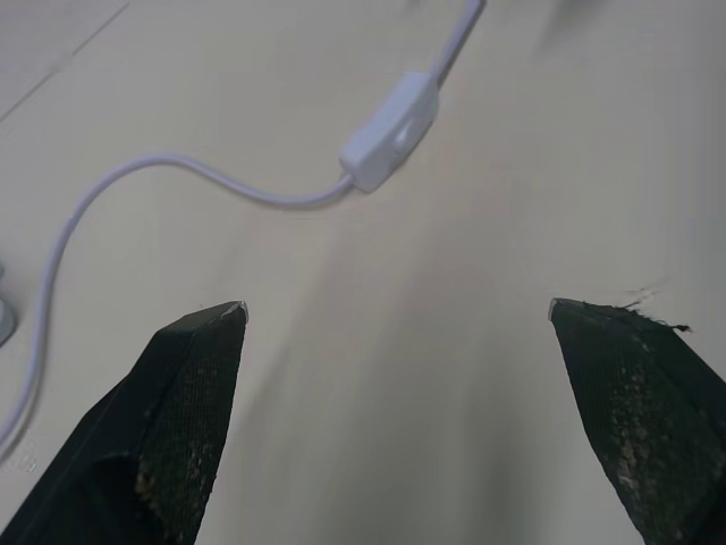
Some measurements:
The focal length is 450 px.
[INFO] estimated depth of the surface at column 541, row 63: 227 mm
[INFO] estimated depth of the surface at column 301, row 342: 181 mm
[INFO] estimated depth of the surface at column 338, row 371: 173 mm
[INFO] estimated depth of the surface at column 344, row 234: 201 mm
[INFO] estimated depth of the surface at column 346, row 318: 182 mm
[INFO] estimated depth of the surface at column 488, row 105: 221 mm
